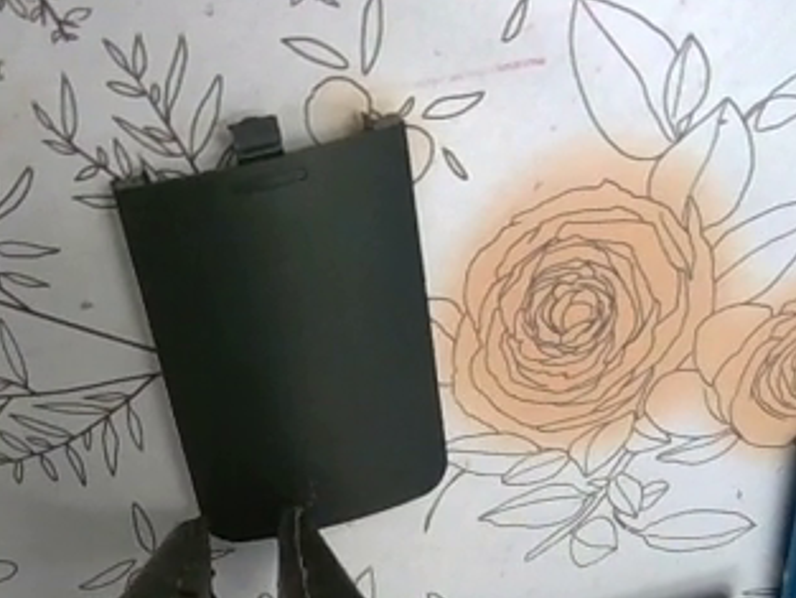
The overall length of the black battery cover works out to two inches.
